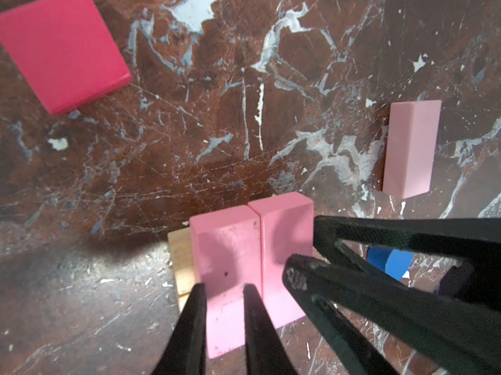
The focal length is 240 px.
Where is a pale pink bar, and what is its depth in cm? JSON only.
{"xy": [226, 230], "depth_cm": 9.7}
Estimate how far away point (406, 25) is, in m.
0.151
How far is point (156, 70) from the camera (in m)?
0.103
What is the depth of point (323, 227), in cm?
11.9
